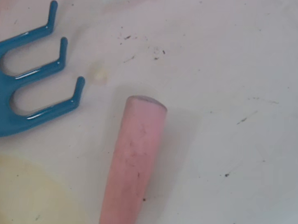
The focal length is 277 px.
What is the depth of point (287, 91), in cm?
18.8
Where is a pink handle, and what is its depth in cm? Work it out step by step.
Location: (131, 172)
Edge pixels: (105, 187), (144, 197)
Apparent size = √((144 − 105)² + (197 − 187)²) = 40 px
Real size ≈ 2.3 cm
Distance = focal length × real size / apparent size = 277 × 2.3 / 40 = 15.9 cm
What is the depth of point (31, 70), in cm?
20.3
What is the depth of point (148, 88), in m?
0.197
